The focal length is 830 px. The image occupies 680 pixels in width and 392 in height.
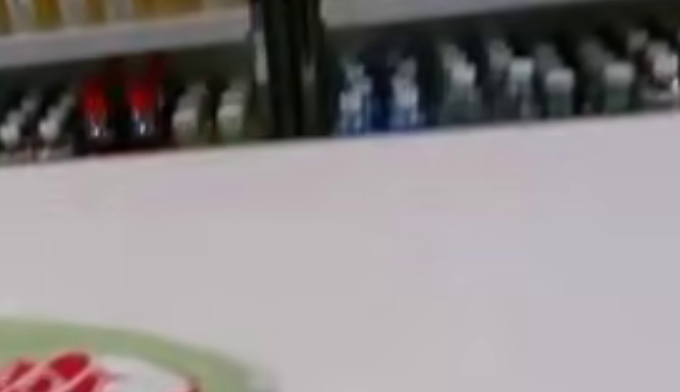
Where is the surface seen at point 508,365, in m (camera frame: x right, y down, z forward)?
(0.080, 0.083, 0.412)

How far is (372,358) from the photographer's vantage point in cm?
41.9

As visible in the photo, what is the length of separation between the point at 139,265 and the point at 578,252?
26.7 cm

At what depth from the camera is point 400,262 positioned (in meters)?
0.513

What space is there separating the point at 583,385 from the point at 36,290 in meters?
0.317

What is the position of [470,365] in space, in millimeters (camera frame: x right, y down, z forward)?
(63, 83, 413)

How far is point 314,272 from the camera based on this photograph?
50.3 centimetres

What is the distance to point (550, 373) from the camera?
406 mm

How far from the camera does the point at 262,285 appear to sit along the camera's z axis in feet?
1.612

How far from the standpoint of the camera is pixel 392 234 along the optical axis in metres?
0.545

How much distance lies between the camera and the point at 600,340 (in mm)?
429

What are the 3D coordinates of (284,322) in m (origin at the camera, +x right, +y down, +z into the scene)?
(-0.031, 0.069, 0.451)

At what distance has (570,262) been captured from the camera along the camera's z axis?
50.5cm

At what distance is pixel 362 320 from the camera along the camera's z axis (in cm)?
45.3
